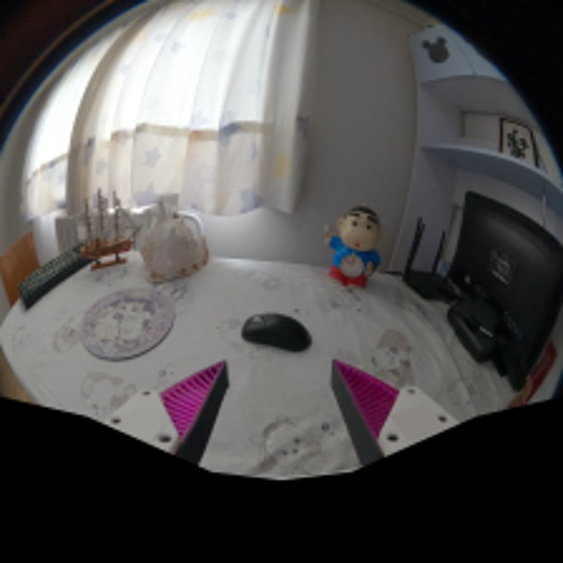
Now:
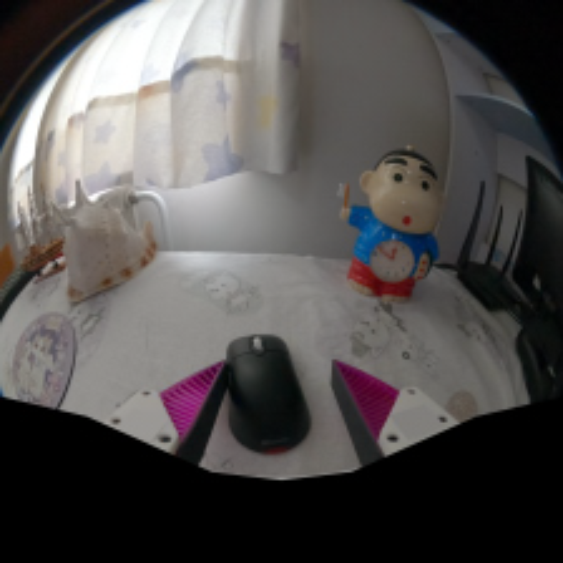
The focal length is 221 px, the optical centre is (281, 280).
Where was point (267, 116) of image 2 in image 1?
[282, 172]
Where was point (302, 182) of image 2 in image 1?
[301, 217]
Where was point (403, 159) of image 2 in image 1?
[358, 213]
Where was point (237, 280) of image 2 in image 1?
[268, 275]
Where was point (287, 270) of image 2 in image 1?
[294, 271]
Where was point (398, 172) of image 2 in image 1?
[355, 220]
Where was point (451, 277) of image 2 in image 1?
[397, 280]
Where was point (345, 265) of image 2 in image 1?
[326, 270]
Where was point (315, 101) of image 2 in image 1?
[313, 160]
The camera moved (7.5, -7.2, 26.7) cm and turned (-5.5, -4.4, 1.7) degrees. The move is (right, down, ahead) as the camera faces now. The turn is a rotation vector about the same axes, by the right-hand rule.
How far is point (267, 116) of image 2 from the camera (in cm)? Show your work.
Same point in image 1: (282, 172)
Lens distortion: too large to triangulate
Depth ≈ 39.5 cm
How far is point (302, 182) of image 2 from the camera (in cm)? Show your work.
Same point in image 1: (301, 217)
Lens distortion: too large to triangulate
Depth ≈ 53.8 cm
